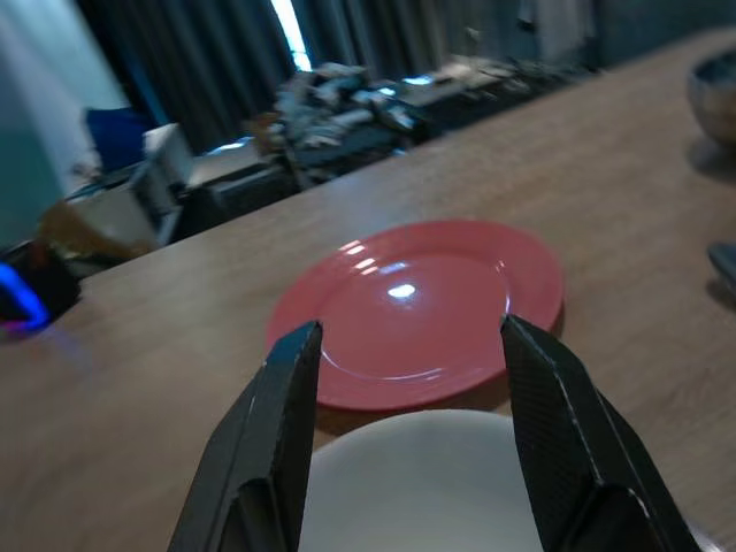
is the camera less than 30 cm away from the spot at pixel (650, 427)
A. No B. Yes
B
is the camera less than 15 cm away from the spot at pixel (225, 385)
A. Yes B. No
B
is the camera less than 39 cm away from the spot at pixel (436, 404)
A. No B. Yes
B
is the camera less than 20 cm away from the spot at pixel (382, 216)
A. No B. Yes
A
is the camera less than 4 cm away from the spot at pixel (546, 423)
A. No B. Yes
A
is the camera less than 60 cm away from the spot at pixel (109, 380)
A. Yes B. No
A
